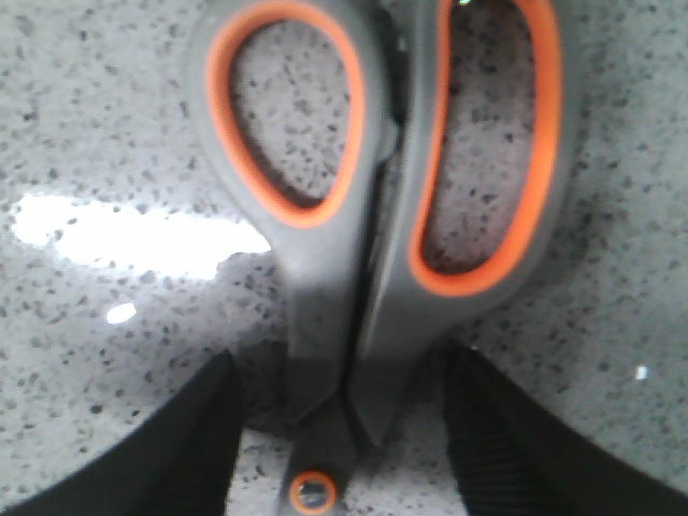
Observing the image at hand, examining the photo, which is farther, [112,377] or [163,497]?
[112,377]

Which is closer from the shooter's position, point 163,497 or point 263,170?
point 163,497

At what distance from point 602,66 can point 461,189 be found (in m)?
0.036

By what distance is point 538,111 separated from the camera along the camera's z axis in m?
0.103

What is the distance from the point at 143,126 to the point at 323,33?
0.134 feet

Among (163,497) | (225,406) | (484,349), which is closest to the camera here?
(163,497)

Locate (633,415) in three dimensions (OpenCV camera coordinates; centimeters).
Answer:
(6.5, 3.8, 12.1)

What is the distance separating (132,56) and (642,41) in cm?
10.0

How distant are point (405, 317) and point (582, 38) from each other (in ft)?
0.213

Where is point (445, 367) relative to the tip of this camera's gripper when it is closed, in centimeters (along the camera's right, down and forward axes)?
(2.1, -0.5, 0.0)

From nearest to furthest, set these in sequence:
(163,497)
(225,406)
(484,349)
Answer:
(163,497) < (225,406) < (484,349)

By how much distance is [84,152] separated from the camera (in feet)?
0.356

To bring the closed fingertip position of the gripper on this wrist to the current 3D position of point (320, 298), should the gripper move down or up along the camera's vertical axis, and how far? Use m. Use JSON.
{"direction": "up", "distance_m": 0.021}

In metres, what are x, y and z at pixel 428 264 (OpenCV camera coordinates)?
(0.017, 0.004, 0.112)

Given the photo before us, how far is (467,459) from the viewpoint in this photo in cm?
10.2

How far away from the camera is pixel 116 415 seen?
121 millimetres

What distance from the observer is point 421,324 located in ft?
0.349

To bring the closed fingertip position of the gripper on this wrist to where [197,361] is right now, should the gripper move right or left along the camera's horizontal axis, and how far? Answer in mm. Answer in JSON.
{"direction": "left", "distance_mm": 34}

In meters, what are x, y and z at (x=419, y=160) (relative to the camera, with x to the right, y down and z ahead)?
(0.014, -0.016, 0.100)

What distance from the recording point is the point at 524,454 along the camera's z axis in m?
0.074

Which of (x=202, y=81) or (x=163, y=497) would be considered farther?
(x=202, y=81)

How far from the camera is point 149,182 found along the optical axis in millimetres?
110

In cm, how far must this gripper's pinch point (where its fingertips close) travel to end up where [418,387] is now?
1.5

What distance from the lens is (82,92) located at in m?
0.106

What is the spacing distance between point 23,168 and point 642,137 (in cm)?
12.7

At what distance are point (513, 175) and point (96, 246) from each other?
0.089 metres

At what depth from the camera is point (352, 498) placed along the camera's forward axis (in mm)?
125
